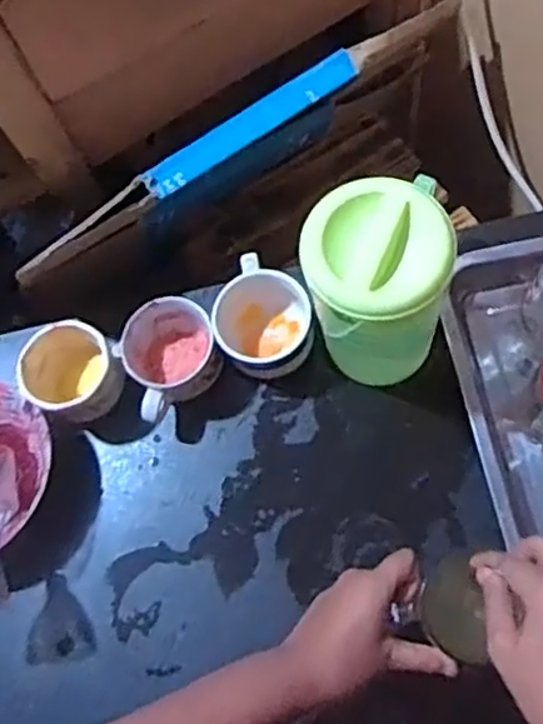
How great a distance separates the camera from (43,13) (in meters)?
0.69

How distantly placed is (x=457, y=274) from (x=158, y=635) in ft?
1.34

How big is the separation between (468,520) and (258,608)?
19.1 centimetres

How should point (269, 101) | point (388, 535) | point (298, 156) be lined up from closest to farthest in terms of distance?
1. point (388, 535)
2. point (269, 101)
3. point (298, 156)

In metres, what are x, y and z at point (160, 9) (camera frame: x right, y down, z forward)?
(-0.115, -0.367, 0.771)

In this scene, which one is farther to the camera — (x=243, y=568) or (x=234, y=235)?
(x=234, y=235)

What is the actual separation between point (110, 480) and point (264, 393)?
0.517 ft

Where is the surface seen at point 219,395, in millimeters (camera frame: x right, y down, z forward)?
(-47, 30, 726)

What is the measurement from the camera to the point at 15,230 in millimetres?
751

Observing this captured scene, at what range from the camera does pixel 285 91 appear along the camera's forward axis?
739 millimetres

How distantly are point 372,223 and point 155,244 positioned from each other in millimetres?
388

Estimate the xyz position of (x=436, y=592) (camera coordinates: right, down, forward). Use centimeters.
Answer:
(13.6, 18.7, 63.8)

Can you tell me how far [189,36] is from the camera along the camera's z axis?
0.83 m

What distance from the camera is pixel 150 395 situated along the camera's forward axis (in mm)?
674

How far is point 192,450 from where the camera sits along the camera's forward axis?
72.0 centimetres

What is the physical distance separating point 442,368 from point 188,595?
0.969 feet

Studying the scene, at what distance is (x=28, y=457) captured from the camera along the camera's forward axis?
27.77 inches

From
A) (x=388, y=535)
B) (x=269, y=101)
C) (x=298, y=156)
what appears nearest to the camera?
(x=388, y=535)

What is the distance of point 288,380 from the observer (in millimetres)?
719

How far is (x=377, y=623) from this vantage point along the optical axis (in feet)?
1.79

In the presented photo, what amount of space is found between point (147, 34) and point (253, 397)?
39.9 cm

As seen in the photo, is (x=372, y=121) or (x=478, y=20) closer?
(x=478, y=20)
